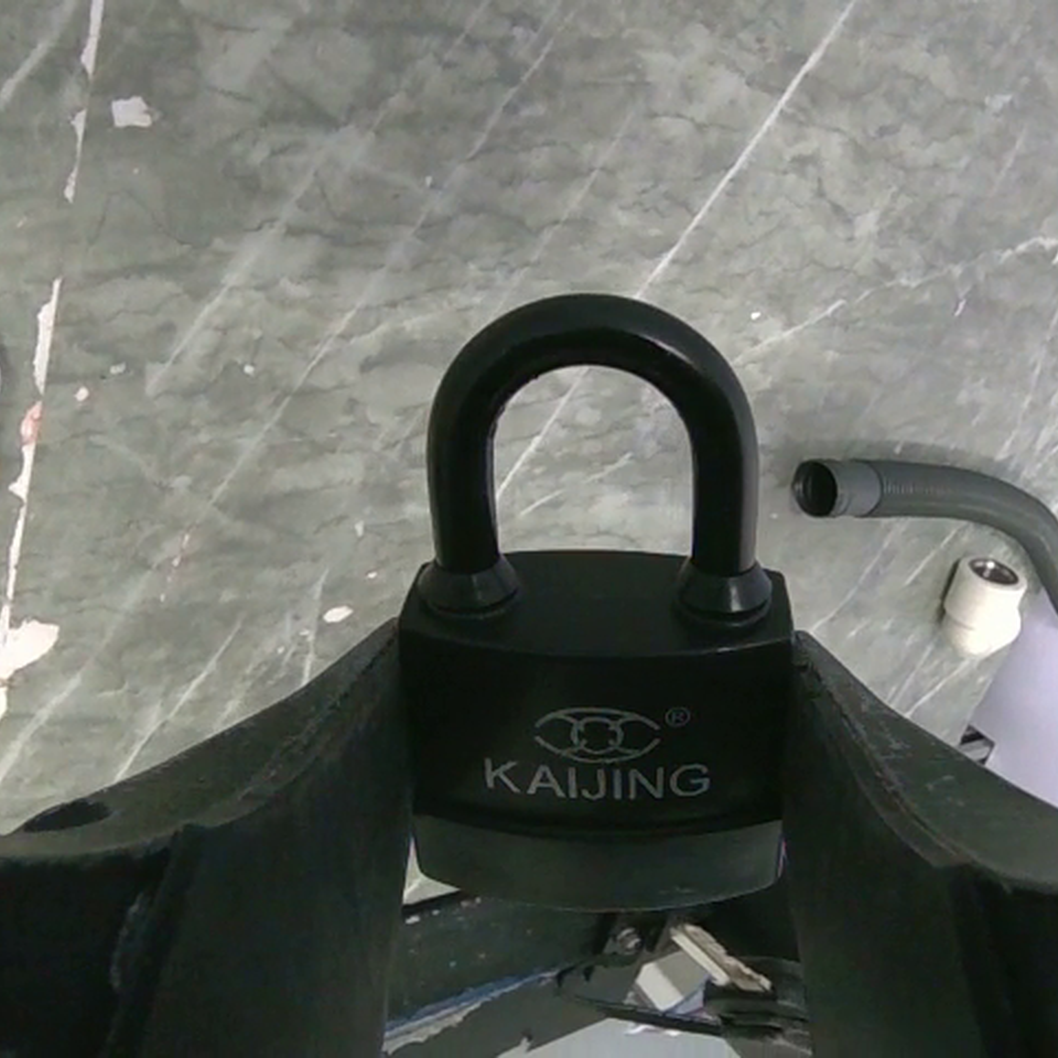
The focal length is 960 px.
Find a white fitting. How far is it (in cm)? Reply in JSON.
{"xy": [984, 596], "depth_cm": 52.4}
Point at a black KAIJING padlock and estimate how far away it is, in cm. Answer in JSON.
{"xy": [594, 662], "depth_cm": 12.1}
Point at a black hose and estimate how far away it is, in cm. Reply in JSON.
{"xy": [840, 486], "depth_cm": 38.0}
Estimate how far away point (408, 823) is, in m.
0.127
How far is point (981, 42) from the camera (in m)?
0.342
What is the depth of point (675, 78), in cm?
26.7
